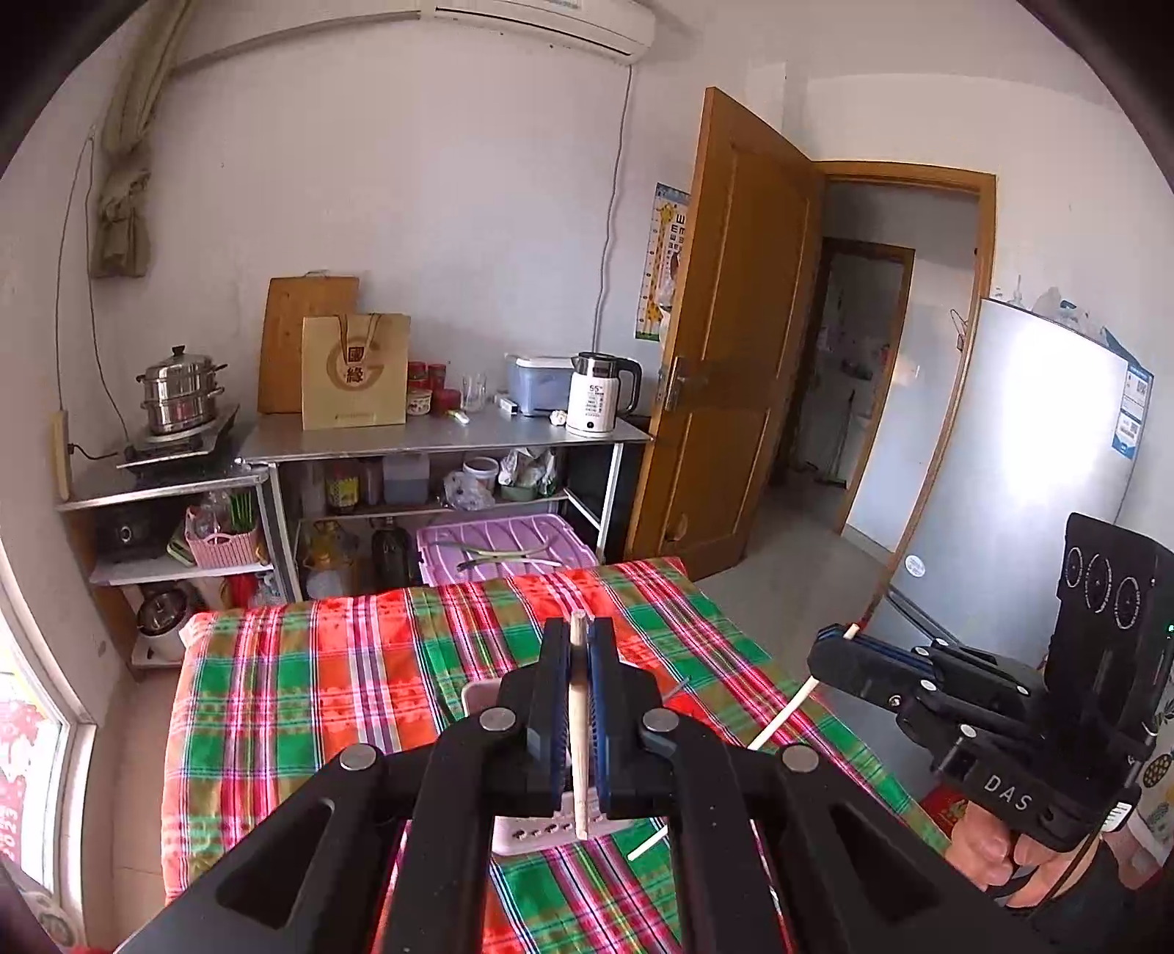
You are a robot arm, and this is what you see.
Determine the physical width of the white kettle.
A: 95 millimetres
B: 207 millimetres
B

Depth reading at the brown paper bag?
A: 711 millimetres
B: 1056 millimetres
B

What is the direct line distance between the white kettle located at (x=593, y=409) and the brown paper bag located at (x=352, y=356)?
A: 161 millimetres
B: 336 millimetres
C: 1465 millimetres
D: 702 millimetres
D

